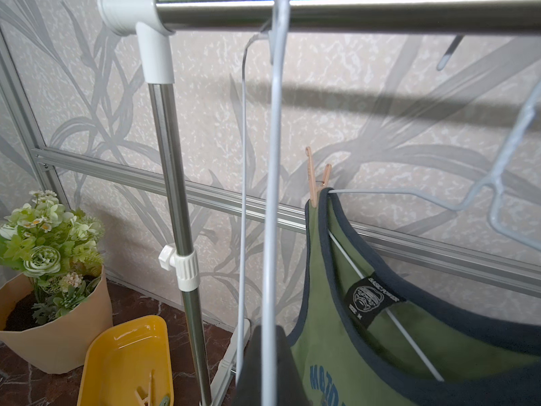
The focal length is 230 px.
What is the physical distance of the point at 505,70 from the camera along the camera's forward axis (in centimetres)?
27.0

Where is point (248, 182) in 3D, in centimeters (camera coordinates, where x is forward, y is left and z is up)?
(45.1, 4.5, 3.7)

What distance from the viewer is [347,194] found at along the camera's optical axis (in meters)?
0.395

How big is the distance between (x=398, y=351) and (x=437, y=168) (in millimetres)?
262

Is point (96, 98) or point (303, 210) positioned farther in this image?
point (96, 98)

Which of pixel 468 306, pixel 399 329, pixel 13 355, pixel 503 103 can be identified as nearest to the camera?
pixel 399 329

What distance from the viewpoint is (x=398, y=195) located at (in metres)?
0.368

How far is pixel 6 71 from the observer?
0.505 meters

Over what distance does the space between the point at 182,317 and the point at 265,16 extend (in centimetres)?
70.3

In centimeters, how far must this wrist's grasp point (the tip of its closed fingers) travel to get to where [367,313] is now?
13.1

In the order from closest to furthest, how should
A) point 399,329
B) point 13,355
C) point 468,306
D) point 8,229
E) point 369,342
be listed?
point 399,329 < point 369,342 < point 468,306 < point 8,229 < point 13,355

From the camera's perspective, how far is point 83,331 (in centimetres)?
48.8

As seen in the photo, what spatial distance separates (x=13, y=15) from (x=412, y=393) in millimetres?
842

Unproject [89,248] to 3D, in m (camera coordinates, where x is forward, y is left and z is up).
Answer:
(0.486, 0.392, -0.093)

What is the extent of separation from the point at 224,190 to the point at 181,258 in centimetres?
21.9

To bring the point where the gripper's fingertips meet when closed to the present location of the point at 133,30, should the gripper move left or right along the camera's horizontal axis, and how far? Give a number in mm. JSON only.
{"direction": "left", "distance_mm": 101}

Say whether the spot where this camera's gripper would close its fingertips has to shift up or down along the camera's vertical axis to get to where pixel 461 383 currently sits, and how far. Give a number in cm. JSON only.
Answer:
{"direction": "down", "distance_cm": 4.4}

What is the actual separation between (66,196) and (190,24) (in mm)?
757

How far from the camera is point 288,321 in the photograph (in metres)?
0.580

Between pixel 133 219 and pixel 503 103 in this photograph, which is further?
pixel 133 219

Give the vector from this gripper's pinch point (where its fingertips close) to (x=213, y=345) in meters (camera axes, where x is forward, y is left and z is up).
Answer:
(0.496, 0.149, -0.296)

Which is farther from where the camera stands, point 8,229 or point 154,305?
point 154,305

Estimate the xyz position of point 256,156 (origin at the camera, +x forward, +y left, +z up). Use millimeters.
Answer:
(421, 26, 80)

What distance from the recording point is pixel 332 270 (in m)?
0.266

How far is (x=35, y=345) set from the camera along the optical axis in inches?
17.04

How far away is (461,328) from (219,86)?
411mm

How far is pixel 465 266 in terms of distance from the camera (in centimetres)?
34.9
